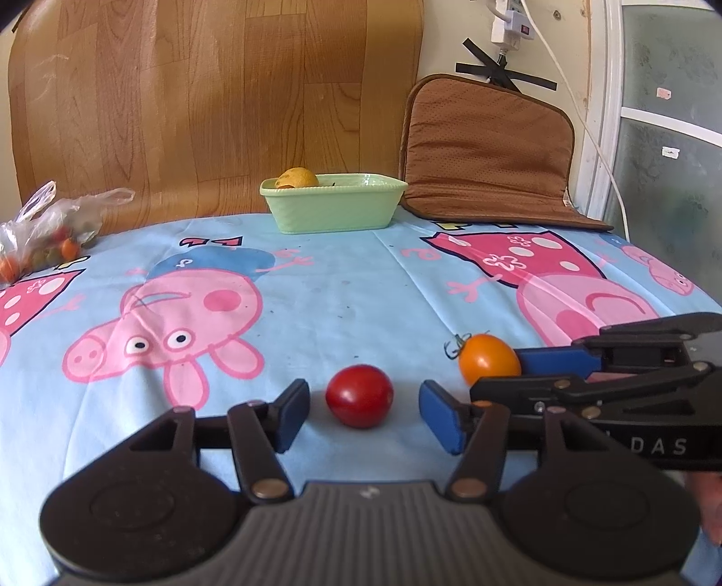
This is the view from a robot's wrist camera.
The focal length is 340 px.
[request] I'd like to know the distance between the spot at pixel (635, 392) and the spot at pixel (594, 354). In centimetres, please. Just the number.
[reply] 5.5
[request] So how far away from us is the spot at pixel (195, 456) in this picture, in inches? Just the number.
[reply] 2.8
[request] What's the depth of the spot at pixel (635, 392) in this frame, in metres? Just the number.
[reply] 0.088
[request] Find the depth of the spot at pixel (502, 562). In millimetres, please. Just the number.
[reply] 37
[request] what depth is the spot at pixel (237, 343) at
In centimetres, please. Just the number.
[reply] 19.2
